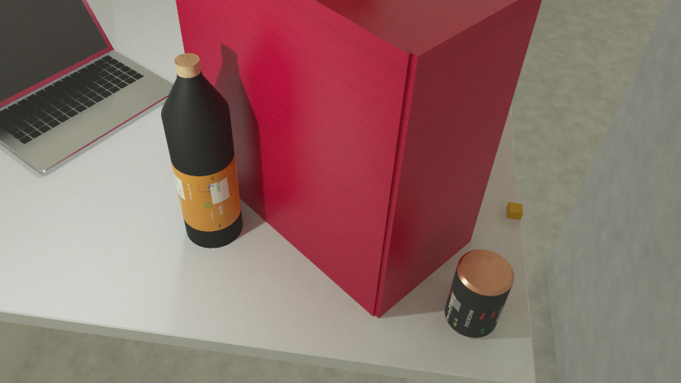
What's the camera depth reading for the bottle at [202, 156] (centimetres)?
about 81cm
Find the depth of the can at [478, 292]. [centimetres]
about 78cm
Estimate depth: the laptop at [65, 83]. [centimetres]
about 120cm
